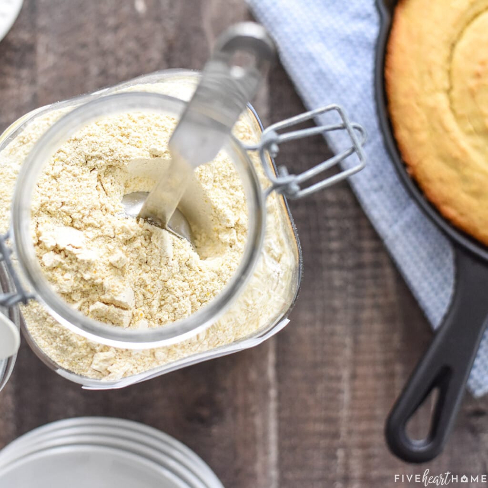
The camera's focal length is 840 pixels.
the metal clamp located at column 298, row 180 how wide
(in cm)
3.3 centimeters
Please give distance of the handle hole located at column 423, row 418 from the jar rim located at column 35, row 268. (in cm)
27.5 centimeters
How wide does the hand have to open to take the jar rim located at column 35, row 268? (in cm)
10.3 centimeters
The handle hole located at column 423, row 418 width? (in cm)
1.4 centimeters
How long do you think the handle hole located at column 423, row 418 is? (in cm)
3.5 centimeters
